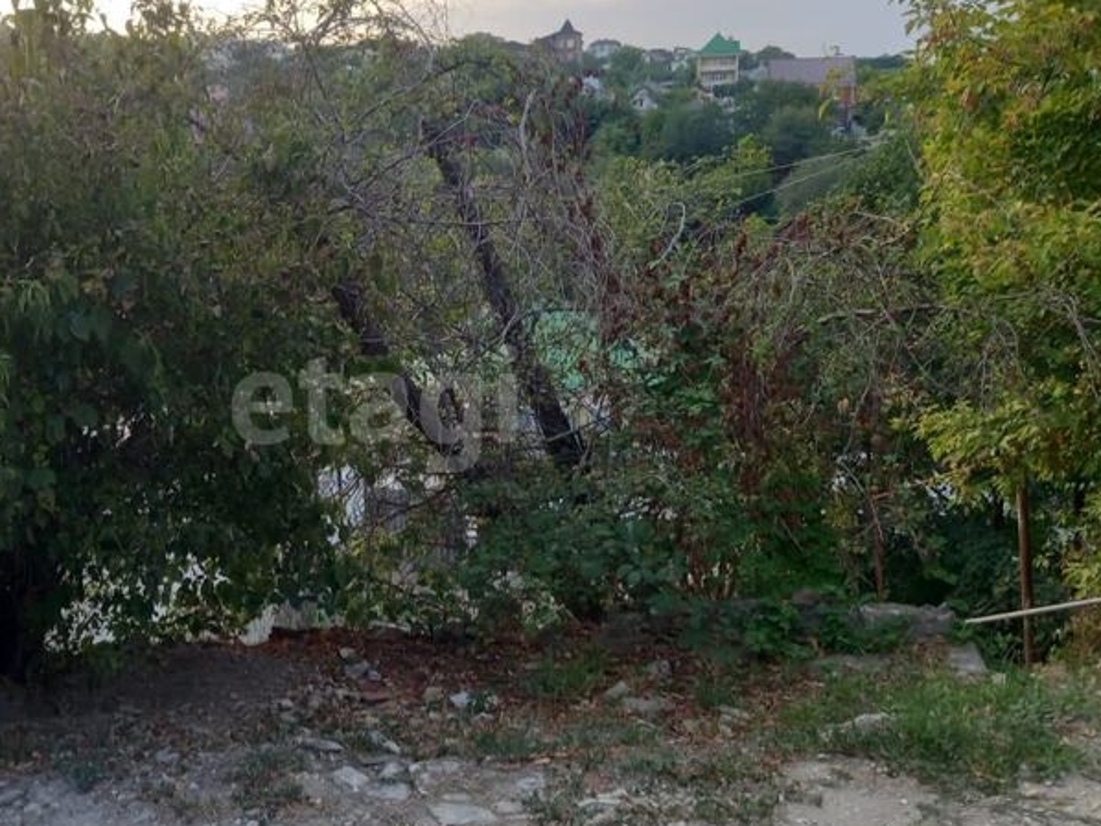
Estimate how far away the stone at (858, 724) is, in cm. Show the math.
Edge pixels: (824, 732), (893, 719)
Physical size ~ 28.1 cm
Size in the image = sqrt((893 - 824)**2 + (732 - 719)**2) = 70 px
Focal length ~ 1270 px
Depth = focal length * physical size / size in the image = 1270 * 28.1 / 70 = 509.8 cm
